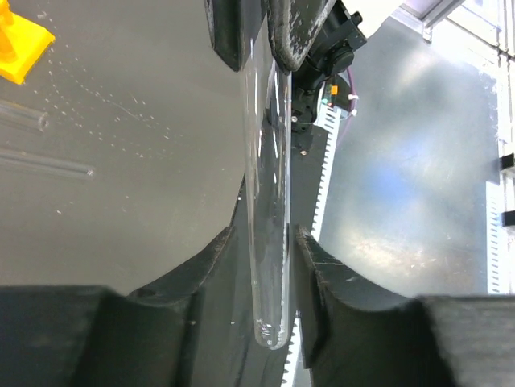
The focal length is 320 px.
The distance from the fingertips to the yellow holed tube rack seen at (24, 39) is forty-one centimetres.
